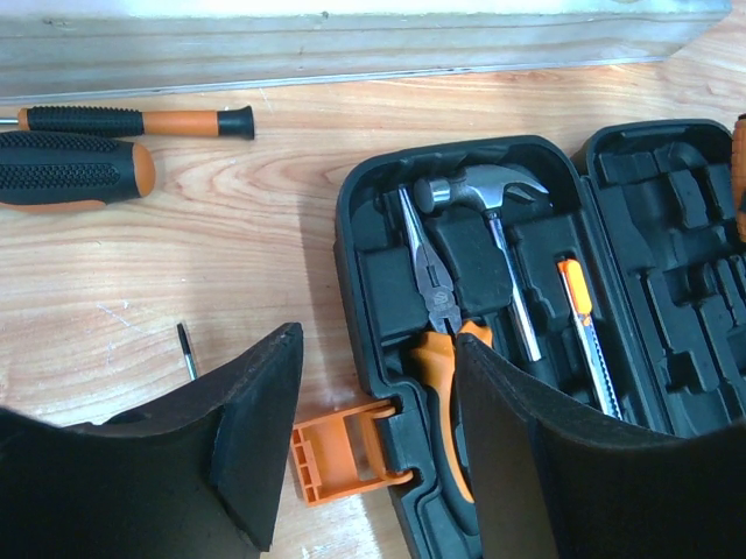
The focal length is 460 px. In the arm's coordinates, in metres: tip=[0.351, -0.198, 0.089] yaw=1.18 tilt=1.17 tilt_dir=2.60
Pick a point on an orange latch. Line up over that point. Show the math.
Orange latch: pixel (330, 474)
Spot straight below the gripper: (327, 361)
Gap right in the picture ≈ 0.002 m
Gap up in the picture ≈ -0.050 m
Picture right, in the arm's axes = (cos(yaw), sin(yaw)) = (cos(1.18), sin(1.18)) = (0.381, 0.925)
Picture up, in the arm's axes = (-sin(yaw), cos(yaw)) = (-0.925, 0.381)
Move = gap right × picture right + gap up × picture up = 0.002 × (0.381, 0.925) + (-0.050) × (-0.925, 0.381) = (0.047, -0.017) m
Target = tip + move = (0.351, -0.198) + (0.047, -0.017) = (0.398, -0.215) m
Length of the move = √(0.047² + (-0.017)²) = 0.050 m
Already lined up (within 0.02 m)? 0.050 ≥ 0.02, so no
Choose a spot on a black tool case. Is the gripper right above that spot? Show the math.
Black tool case: pixel (638, 209)
Spot straight below the gripper: (327, 361)
Gap right in the picture ≈ 0.193 m
Gap up in the picture ≈ 0.107 m
Picture right, in the arm's axes = (cos(yaw), sin(yaw)) = (cos(1.18), sin(1.18)) = (0.381, 0.925)
Picture up, in the arm's axes = (-sin(yaw), cos(yaw)) = (-0.925, 0.381)
Move = gap right × picture right + gap up × picture up = 0.193 × (0.381, 0.925) + 0.107 × (-0.925, 0.381) = (-0.025, 0.219) m
Target = tip + move = (0.351, -0.198) + (-0.025, 0.219) = (0.326, 0.021) m
Length of the move = √((-0.025)² + 0.219²) = 0.220 m
Lined up (within 0.02 m)? 0.220 ≥ 0.02, so no
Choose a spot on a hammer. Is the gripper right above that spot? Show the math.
Hammer: pixel (480, 186)
Spot straight below the gripper: (327, 361)
Gap right in the picture ≈ 0.069 m
Gap up in the picture ≈ 0.091 m
Picture right, in the arm's axes = (cos(yaw), sin(yaw)) = (cos(1.18), sin(1.18)) = (0.381, 0.925)
Picture up, in the arm's axes = (-sin(yaw), cos(yaw)) = (-0.925, 0.381)
Move = gap right × picture right + gap up × picture up = 0.069 × (0.381, 0.925) + 0.091 × (-0.925, 0.381) = (-0.058, 0.098) m
Target = tip + move = (0.351, -0.198) + (-0.058, 0.098) = (0.293, -0.100) m
Length of the move = √((-0.058)² + 0.098²) = 0.114 m
Lined up (within 0.02 m)? 0.114 ≥ 0.02, so no
